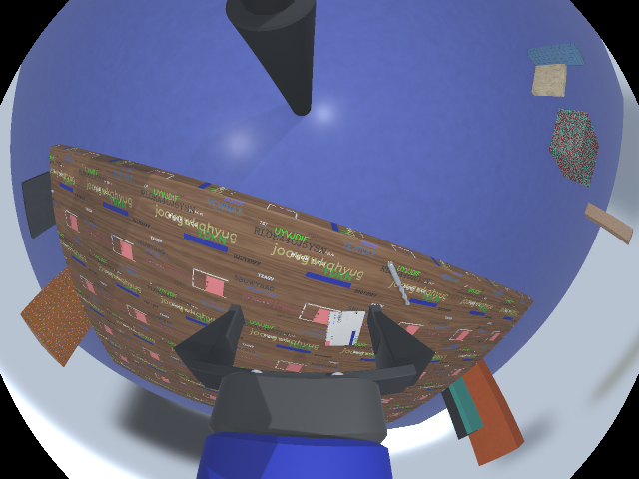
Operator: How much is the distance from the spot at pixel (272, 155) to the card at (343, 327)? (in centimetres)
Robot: 89.3cm
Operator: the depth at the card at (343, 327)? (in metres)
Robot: 0.316m
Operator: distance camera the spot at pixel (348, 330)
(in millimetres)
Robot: 320mm
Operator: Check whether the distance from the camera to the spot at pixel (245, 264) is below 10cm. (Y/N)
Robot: N
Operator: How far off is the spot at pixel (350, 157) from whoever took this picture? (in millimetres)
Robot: 992mm
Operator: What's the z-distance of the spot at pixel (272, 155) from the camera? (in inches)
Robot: 38.2in
